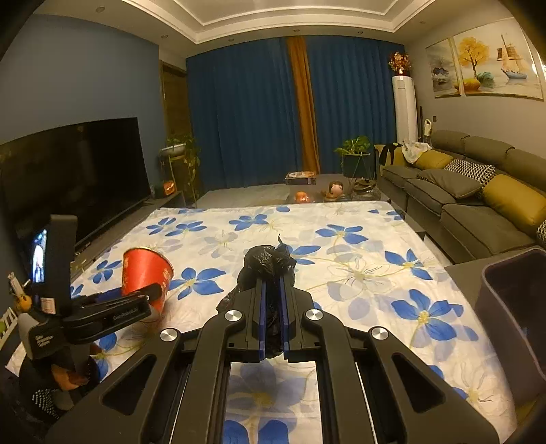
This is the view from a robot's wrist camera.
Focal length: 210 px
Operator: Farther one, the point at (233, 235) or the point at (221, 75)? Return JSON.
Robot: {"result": "point at (221, 75)"}
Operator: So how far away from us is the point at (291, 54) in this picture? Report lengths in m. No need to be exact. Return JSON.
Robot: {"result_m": 2.4}
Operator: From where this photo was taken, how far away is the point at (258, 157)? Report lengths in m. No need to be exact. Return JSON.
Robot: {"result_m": 3.2}
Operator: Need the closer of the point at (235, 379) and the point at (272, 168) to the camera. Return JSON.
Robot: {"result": "point at (235, 379)"}
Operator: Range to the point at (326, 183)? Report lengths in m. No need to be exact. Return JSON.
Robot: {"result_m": 1.6}
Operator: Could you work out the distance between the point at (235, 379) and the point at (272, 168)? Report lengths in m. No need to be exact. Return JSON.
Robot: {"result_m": 3.3}
